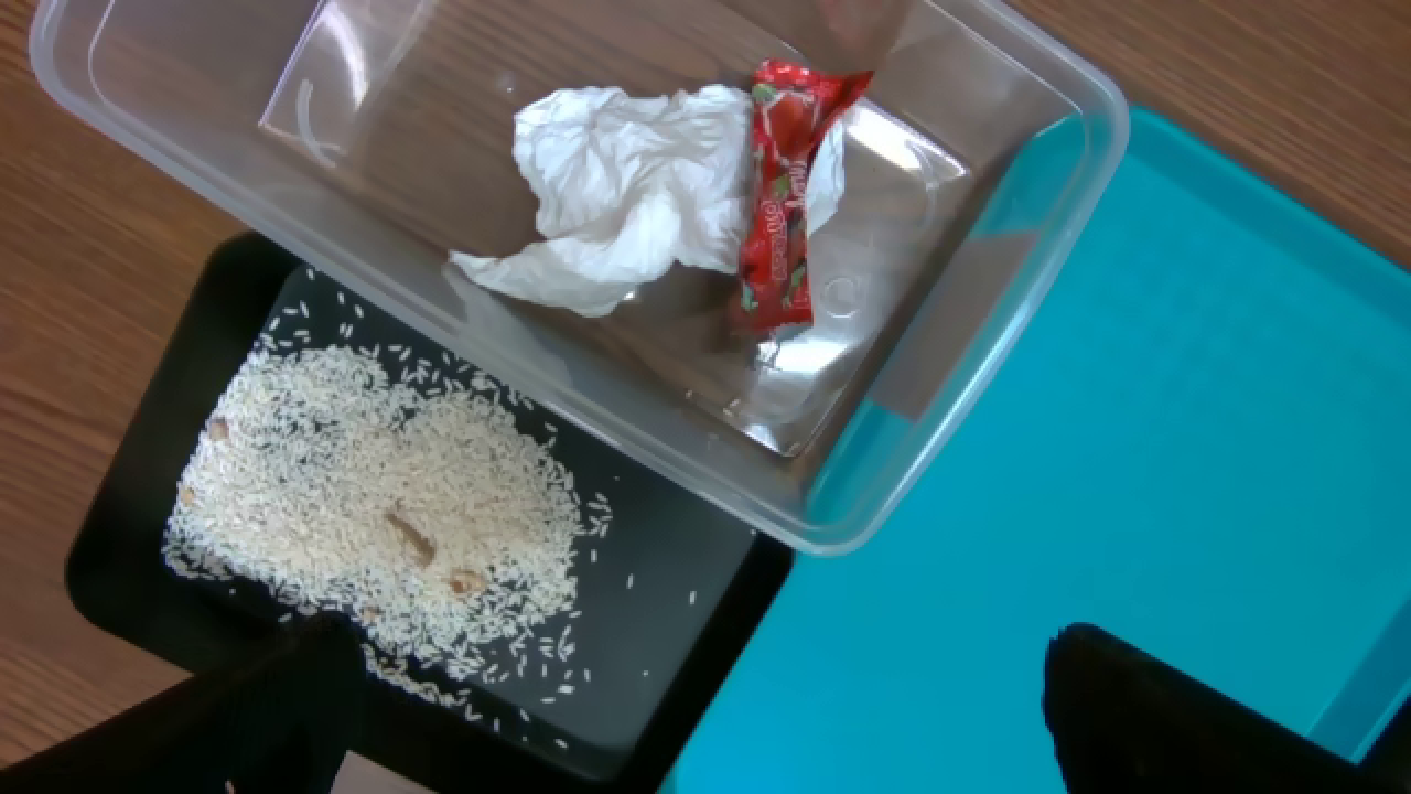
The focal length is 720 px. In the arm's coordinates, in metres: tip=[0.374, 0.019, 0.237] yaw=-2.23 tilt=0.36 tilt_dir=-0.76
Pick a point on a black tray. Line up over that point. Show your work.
Black tray: pixel (677, 543)
Spot straight below the gripper: (688, 451)
Offset right in the image ~ -0.003 m
Offset up in the image ~ -0.059 m
Image right, in the arm's axes = (cos(yaw), sin(yaw)) = (cos(-2.23), sin(-2.23)) = (-0.612, -0.790)
Image up, in the arm's axes = (-sin(yaw), cos(yaw)) = (0.790, -0.612)
Move = offset right * image right + offset up * image up = -0.003 * (-0.612, -0.790) + (-0.059) * (0.790, -0.612) = (-0.045, 0.038) m
New position = tip + move = (0.374, 0.019) + (-0.045, 0.038) = (0.329, 0.057) m
Distance to move = sqrt((-0.045)**2 + 0.038**2) = 0.059 m
Lined up already (within 0.02 m)? 0.059 >= 0.02, so no
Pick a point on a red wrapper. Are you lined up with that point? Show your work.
Red wrapper: pixel (805, 98)
Spot straight below the gripper: (688, 451)
Offset right in the image ~ 0.048 m
Offset up in the image ~ 0.140 m
Image right, in the arm's axes = (cos(yaw), sin(yaw)) = (cos(-2.23), sin(-2.23)) = (-0.612, -0.790)
Image up, in the arm's axes = (-sin(yaw), cos(yaw)) = (0.790, -0.612)
Move = offset right * image right + offset up * image up = 0.048 * (-0.612, -0.790) + 0.140 * (0.790, -0.612) = (0.081, -0.124) m
New position = tip + move = (0.374, 0.019) + (0.081, -0.124) = (0.455, -0.105) m
Distance to move = sqrt(0.081**2 + (-0.124)**2) = 0.148 m
Lined up (within 0.02 m)? 0.148 >= 0.02, so no
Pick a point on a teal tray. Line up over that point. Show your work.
Teal tray: pixel (1158, 497)
Spot straight below the gripper: (688, 451)
Offset right in the image ~ 0.229 m
Offset up in the image ~ -0.036 m
Image right, in the arm's axes = (cos(yaw), sin(yaw)) = (cos(-2.23), sin(-2.23)) = (-0.612, -0.790)
Image up, in the arm's axes = (-sin(yaw), cos(yaw)) = (0.790, -0.612)
Move = offset right * image right + offset up * image up = 0.229 * (-0.612, -0.790) + (-0.036) * (0.790, -0.612) = (-0.169, -0.159) m
New position = tip + move = (0.374, 0.019) + (-0.169, -0.159) = (0.205, -0.140) m
Distance to move = sqrt((-0.169)**2 + (-0.159)**2) = 0.232 m
Lined up already (within 0.02 m)? 0.232 >= 0.02, so no
